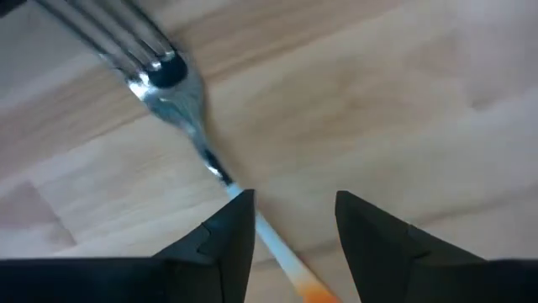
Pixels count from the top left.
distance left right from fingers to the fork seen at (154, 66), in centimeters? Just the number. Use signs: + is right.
-5.5
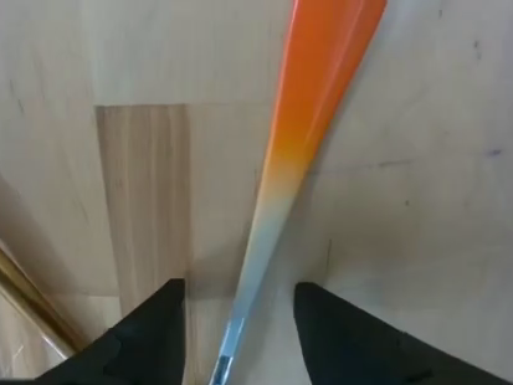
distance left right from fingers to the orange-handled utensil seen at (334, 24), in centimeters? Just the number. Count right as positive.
1.4
